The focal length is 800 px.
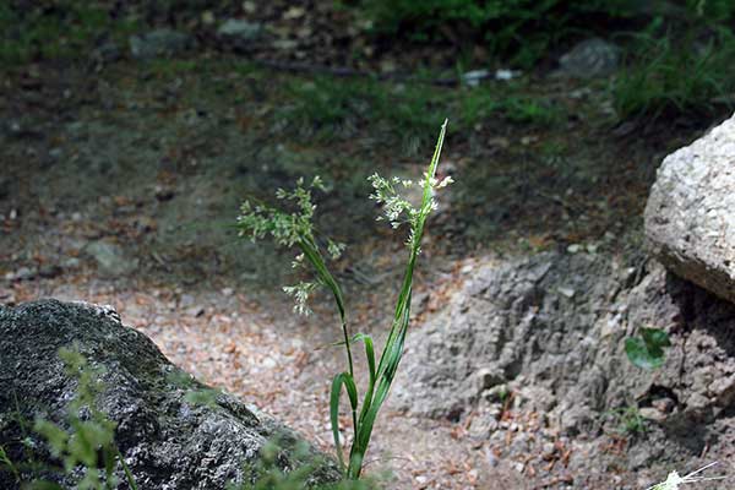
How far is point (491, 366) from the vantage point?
2.65 m

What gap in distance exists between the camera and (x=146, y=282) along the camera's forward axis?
3018 mm

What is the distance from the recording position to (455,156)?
3.44m

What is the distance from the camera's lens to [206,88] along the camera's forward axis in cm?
402

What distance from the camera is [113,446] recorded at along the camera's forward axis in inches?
58.0

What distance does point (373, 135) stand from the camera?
3.62 meters

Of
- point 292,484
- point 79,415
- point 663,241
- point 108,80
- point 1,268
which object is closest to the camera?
point 292,484

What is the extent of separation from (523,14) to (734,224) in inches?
84.1

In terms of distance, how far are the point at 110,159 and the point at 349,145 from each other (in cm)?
107

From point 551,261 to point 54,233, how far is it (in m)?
1.95

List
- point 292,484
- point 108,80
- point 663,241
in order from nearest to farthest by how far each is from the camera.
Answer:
point 292,484, point 663,241, point 108,80

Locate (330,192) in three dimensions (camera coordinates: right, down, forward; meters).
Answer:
(-0.16, -0.22, 3.37)

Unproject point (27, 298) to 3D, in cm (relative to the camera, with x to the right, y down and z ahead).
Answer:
(-121, 19, 283)

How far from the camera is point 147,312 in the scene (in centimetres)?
286

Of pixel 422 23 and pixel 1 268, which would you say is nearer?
pixel 1 268

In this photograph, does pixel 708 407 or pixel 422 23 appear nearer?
pixel 708 407

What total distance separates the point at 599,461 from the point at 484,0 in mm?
2490

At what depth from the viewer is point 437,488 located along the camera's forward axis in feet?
7.58

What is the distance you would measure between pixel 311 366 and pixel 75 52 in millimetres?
2489

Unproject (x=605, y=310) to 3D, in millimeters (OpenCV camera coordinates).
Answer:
(809, 222, 2701)

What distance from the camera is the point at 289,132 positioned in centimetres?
366

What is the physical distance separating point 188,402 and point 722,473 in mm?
1553

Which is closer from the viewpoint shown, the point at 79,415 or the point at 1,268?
the point at 79,415
